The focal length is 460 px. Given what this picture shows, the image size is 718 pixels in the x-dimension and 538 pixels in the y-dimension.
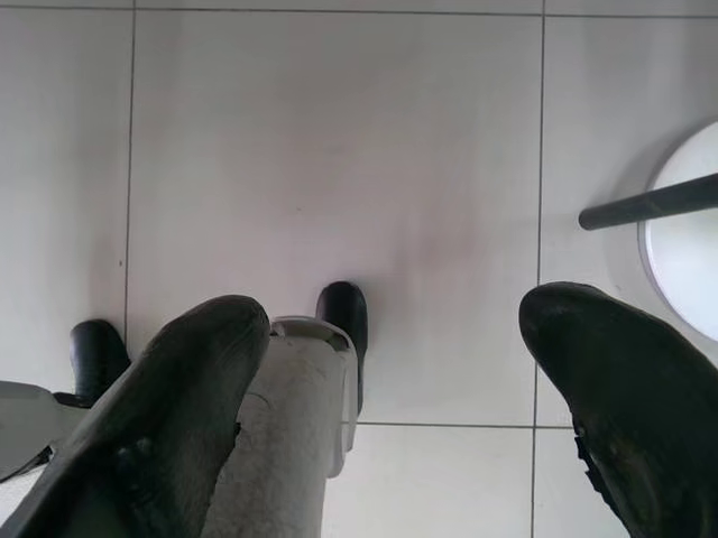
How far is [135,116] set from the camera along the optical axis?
2.160 ft

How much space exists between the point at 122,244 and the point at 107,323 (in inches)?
4.44

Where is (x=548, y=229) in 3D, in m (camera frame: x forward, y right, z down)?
(0.640, 0.269, -0.046)

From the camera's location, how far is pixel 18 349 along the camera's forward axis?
650 millimetres

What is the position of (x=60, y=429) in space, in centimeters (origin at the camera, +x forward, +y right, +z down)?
(45.8, -29.5, 16.8)

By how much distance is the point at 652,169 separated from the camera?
64.2cm

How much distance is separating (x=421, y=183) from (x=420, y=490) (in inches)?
16.99

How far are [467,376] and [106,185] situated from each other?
57.8cm

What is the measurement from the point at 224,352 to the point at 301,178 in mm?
585

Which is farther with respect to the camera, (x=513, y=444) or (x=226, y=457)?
(x=513, y=444)

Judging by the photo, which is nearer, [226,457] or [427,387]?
[226,457]

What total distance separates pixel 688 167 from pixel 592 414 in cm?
69.6

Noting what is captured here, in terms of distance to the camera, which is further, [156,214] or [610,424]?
[156,214]

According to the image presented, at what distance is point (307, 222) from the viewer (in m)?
0.644

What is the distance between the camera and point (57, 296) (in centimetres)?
64.9

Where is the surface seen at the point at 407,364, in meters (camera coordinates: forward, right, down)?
(0.640, 0.072, 0.143)

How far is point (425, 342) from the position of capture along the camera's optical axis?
0.635 m

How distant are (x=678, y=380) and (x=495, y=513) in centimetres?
67.7

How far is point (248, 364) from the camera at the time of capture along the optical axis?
9.4 centimetres

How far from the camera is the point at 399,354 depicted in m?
0.640

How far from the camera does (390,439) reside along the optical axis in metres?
0.645
